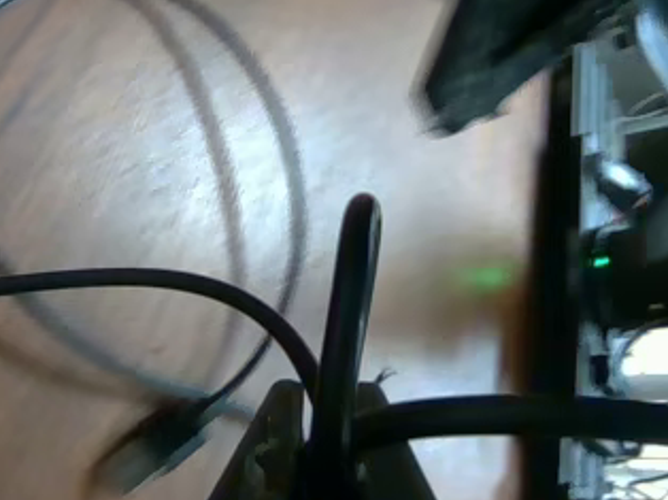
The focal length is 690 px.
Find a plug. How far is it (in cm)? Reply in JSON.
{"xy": [162, 441], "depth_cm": 20.5}
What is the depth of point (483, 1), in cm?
12.6
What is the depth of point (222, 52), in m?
0.26
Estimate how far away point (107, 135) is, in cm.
21.1
